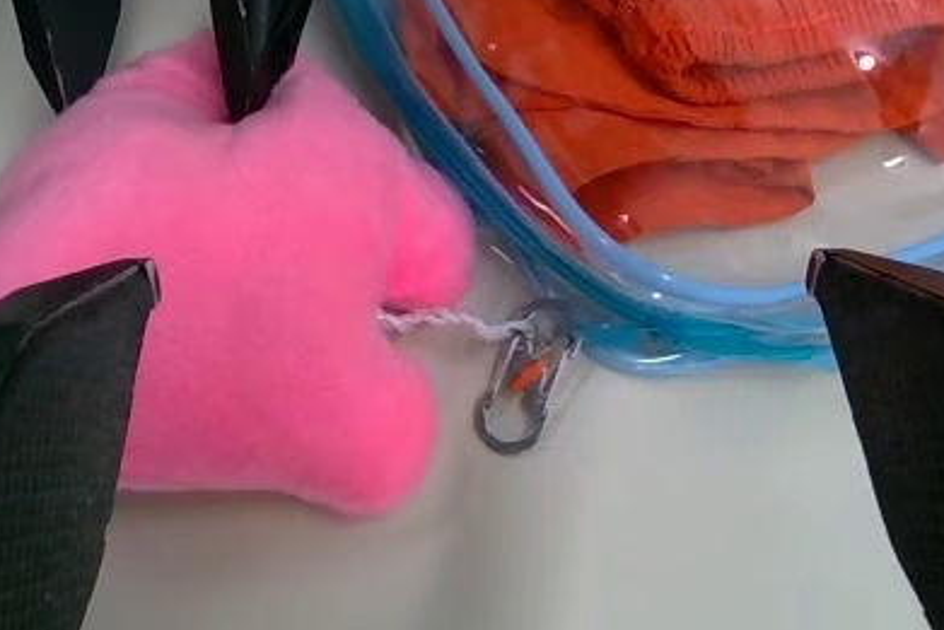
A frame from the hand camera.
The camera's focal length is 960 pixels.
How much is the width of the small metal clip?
1.4 centimeters wide.
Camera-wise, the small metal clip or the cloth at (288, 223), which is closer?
Going with the cloth.
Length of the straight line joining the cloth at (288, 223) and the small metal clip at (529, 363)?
7.8 centimeters or so.
